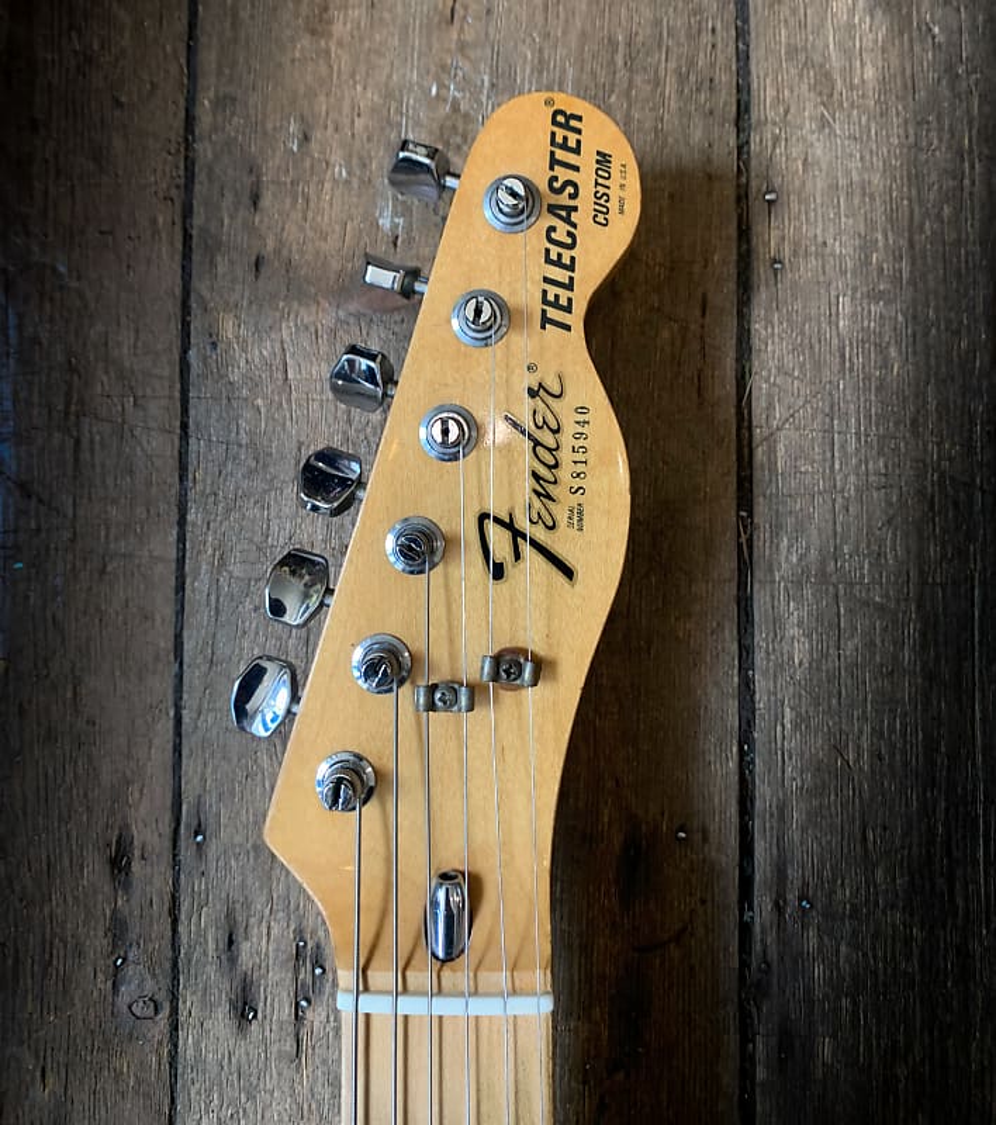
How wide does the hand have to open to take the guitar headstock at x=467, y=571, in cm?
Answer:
6.3 cm.
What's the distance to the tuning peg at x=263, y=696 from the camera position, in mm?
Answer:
267 mm.
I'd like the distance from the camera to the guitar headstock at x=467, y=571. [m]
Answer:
0.265 m.
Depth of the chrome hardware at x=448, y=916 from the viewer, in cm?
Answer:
26.3 cm.
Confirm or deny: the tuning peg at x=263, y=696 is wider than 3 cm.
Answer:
No.
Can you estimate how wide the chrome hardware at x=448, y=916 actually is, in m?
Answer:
0.009 m.
